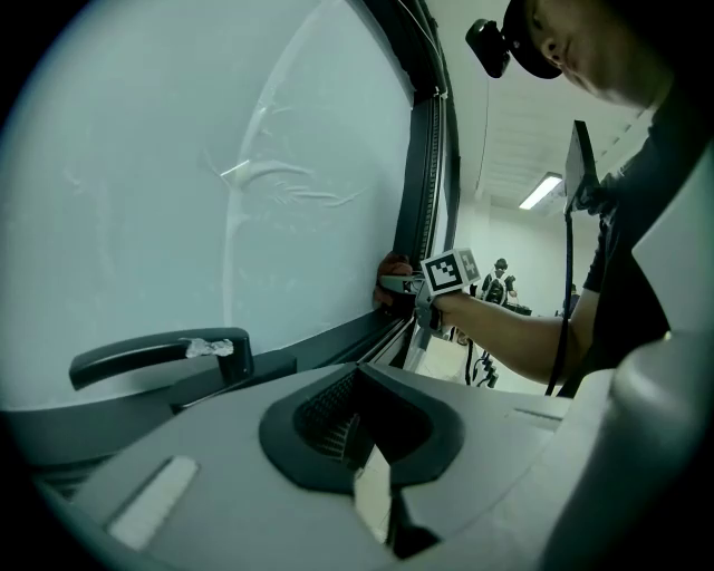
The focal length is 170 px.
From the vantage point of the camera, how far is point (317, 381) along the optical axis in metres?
0.081

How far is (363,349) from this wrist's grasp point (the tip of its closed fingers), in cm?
15.0

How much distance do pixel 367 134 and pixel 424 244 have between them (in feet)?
0.954

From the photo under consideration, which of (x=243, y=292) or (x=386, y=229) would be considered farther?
(x=386, y=229)

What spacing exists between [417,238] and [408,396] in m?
0.419

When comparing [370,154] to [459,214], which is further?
[459,214]

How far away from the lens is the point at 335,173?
212mm

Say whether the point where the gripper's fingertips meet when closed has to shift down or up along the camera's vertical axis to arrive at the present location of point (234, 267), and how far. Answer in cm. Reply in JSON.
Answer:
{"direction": "up", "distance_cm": 6.9}

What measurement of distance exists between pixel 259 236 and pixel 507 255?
13.539ft

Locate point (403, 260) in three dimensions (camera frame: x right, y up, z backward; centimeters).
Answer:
(10.4, 5.5, -37.5)

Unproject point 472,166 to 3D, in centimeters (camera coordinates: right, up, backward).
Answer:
(166.2, 170.9, -186.6)

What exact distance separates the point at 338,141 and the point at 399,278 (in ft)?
0.873

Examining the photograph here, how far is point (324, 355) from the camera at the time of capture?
20.7cm

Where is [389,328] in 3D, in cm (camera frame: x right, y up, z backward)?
(6.9, -9.4, -35.0)

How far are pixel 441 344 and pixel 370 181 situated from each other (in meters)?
2.889

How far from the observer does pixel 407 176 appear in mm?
420

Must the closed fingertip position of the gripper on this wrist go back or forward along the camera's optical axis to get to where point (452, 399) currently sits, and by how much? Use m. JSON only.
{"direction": "back", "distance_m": 0.049}

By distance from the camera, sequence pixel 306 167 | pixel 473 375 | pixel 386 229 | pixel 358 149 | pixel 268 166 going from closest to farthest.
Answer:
pixel 268 166 < pixel 306 167 < pixel 358 149 < pixel 386 229 < pixel 473 375

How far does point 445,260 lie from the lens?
255mm

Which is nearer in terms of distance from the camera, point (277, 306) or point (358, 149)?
point (277, 306)

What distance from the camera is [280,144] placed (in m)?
0.136

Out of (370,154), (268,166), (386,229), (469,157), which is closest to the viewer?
(268,166)

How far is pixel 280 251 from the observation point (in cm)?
17.3

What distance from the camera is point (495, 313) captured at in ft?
0.758

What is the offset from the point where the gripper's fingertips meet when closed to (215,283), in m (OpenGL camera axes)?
(-0.131, 0.054, -0.011)

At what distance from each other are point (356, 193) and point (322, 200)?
83 millimetres

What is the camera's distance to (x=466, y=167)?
1.932m
